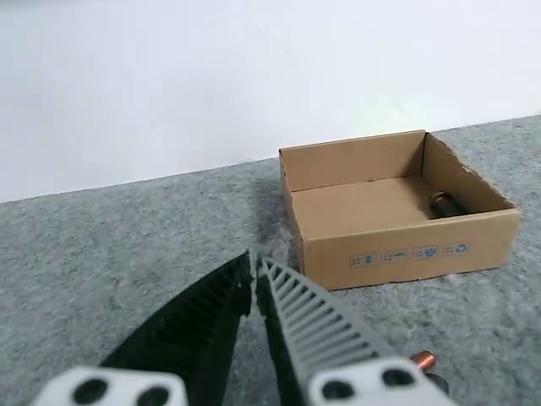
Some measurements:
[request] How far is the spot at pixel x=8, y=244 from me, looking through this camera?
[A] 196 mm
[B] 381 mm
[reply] B
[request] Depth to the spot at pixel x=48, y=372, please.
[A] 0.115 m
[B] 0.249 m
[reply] B
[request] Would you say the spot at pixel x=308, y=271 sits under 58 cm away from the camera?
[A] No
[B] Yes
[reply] B
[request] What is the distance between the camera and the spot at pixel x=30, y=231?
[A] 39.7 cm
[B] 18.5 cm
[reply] A
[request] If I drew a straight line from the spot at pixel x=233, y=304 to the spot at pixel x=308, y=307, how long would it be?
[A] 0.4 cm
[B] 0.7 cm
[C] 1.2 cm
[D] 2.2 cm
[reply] D
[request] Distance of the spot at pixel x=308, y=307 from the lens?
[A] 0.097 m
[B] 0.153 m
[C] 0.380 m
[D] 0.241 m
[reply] A
